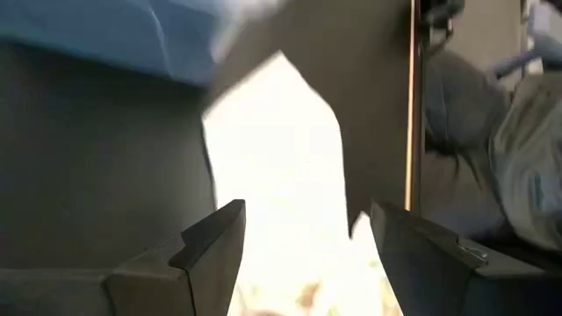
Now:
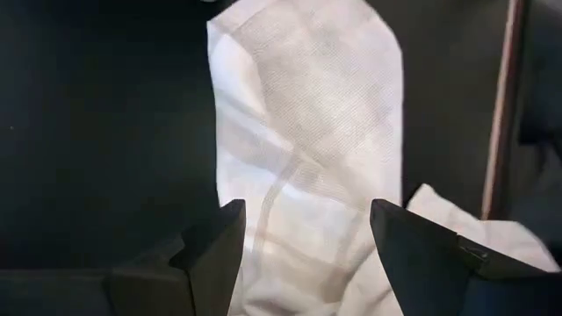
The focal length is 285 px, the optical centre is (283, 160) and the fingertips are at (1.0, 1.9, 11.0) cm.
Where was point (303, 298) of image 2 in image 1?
[283, 304]
